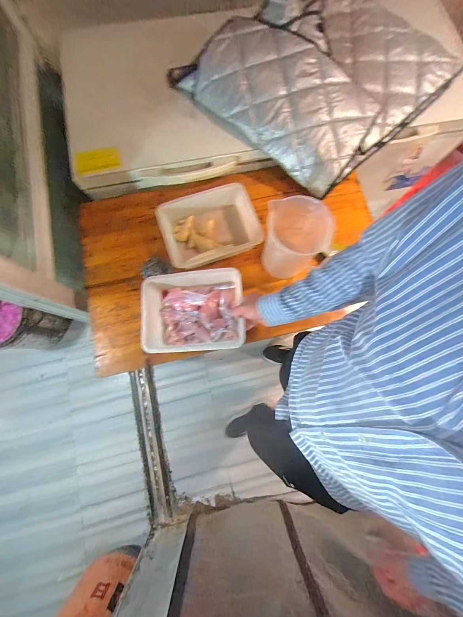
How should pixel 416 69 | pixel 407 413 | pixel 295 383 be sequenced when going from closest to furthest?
1. pixel 407 413
2. pixel 295 383
3. pixel 416 69

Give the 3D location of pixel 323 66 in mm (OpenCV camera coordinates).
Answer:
(265, -698, 718)

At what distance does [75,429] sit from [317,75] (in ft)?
6.08

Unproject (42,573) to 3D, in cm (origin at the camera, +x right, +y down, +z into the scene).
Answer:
(-96.0, 134.3, 126.4)

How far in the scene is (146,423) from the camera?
4.573 feet

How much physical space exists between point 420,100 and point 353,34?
0.31 m

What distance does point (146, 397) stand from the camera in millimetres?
1407

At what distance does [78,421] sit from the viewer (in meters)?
1.39

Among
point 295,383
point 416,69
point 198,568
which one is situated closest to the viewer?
point 295,383

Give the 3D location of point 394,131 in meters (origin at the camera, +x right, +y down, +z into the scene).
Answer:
(0.543, -0.591, 0.832)

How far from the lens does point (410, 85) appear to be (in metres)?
0.83

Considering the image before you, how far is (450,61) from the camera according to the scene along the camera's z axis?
33.24 inches

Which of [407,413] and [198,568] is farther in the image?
[198,568]

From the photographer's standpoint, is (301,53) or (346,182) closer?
(301,53)

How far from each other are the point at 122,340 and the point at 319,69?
97.9 cm

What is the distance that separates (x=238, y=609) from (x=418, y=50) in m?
1.93

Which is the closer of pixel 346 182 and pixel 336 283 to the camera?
pixel 336 283

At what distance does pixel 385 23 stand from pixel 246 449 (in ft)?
6.09

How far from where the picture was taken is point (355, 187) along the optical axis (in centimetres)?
89.4

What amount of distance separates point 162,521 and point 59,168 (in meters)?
1.72

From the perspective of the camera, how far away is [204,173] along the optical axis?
32.14 inches

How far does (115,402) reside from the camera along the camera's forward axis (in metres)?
1.43

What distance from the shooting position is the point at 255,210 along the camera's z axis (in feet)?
2.72
